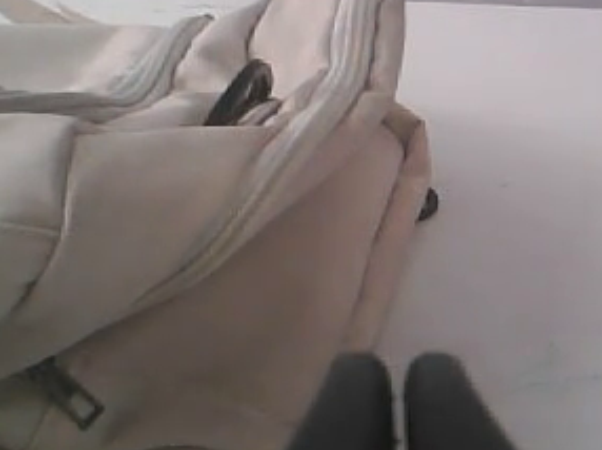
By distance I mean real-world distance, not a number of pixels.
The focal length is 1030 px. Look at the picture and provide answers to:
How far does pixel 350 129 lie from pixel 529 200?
194mm

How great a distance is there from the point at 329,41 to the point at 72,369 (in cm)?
13.7

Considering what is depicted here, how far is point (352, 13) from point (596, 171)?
0.209 metres

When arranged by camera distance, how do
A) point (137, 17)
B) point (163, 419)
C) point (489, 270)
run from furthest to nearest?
point (137, 17)
point (489, 270)
point (163, 419)

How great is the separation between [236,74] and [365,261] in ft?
0.286

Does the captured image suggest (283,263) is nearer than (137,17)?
Yes

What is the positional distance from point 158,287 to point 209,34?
137mm

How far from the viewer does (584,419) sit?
14.53 inches

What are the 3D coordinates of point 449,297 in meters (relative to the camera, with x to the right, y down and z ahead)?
(0.062, 0.030, 0.434)

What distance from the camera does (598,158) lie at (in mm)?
524

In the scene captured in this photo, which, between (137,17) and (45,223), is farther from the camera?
(137,17)

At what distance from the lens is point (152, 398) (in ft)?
1.076

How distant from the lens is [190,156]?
0.291 metres

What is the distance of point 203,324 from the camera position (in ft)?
1.074

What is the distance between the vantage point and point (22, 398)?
0.312 metres

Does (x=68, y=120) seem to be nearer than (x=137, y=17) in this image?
Yes

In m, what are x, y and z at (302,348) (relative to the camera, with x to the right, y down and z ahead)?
(0.001, 0.043, 0.365)

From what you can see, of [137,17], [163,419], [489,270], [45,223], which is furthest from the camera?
[137,17]

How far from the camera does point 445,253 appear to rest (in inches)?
18.12

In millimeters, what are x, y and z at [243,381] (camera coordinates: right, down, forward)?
(-19, 51, 346)

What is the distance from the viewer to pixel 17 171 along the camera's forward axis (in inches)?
10.54

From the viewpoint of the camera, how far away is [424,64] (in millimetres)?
636

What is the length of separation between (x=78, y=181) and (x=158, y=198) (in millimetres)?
22
